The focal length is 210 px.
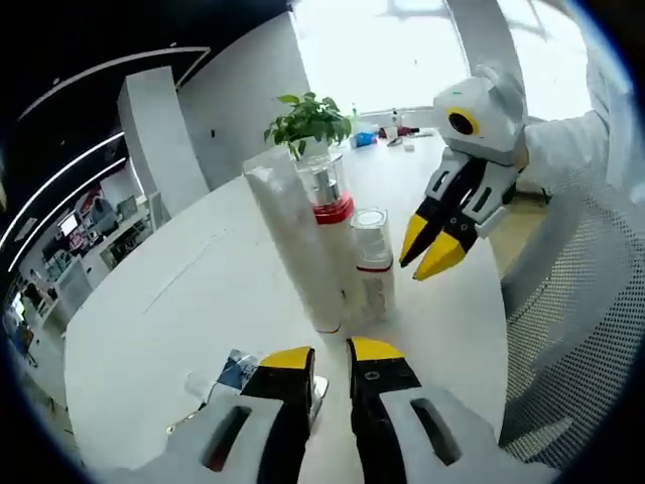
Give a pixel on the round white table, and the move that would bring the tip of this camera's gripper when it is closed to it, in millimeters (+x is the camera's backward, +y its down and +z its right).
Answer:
[152, 303], offset (-204, 79, -371)

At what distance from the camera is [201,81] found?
89.26 inches

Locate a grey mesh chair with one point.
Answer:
(581, 303)

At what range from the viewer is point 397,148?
901mm

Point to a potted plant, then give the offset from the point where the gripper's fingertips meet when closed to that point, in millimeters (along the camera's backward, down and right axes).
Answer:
(307, 120), offset (-668, -561, -82)

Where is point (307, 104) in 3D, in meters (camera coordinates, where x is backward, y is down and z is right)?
(-0.810, -0.615, -0.090)

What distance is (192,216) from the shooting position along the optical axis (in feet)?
2.479

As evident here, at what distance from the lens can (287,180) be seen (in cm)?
12.6

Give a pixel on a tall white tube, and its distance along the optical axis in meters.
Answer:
(293, 241), 0.124 meters

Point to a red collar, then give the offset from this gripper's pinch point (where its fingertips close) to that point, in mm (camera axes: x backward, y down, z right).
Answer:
(335, 212), offset (-41, -74, 8)

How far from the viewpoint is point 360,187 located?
562 mm

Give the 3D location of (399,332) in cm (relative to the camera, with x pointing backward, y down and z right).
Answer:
(-20.1, 9.4, 7.5)

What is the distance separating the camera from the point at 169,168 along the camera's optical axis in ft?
6.939

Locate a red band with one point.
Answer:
(374, 270)

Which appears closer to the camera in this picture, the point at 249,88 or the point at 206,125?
the point at 249,88

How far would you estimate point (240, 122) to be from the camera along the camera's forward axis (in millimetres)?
2528

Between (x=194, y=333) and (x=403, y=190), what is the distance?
0.523m

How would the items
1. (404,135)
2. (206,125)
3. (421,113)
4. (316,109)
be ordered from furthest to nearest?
(206,125) > (421,113) > (404,135) > (316,109)

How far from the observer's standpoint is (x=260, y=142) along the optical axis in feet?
8.655

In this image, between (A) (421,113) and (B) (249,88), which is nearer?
(A) (421,113)

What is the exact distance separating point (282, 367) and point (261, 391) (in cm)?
1.8

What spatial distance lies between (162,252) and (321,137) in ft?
2.511

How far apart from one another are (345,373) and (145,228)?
10.548ft
